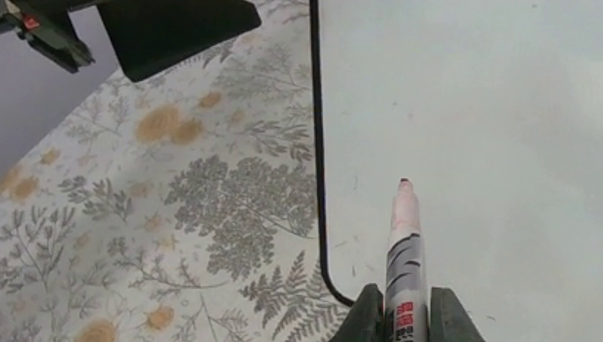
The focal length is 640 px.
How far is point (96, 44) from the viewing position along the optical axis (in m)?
0.744

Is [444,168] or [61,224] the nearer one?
[444,168]

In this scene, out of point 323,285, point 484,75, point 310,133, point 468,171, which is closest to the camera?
point 484,75

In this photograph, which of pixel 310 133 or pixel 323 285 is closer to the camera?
pixel 323 285

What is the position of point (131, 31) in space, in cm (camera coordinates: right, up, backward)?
(-8.6, 7.2, -36.2)

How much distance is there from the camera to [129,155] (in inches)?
24.08

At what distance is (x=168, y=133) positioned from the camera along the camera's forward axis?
609mm

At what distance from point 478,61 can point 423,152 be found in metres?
0.057

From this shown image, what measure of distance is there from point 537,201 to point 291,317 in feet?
0.681

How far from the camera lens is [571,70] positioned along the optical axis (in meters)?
0.247

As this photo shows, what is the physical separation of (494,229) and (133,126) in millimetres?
427

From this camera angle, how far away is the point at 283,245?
1.540 feet

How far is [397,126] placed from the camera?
32.1 centimetres

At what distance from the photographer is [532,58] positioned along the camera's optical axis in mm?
257

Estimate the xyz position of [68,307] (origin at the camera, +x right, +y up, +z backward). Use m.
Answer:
(-0.177, -0.107, -0.524)

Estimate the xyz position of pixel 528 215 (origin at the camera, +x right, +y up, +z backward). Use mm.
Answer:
(104, -20, -280)

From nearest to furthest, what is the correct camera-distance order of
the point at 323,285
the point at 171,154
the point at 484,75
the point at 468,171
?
the point at 484,75 → the point at 468,171 → the point at 323,285 → the point at 171,154

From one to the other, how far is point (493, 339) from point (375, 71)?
0.150 metres

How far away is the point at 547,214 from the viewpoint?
0.895 ft

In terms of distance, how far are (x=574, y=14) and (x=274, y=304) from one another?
28.1cm

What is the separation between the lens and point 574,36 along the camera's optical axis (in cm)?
24.2

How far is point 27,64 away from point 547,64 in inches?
23.20
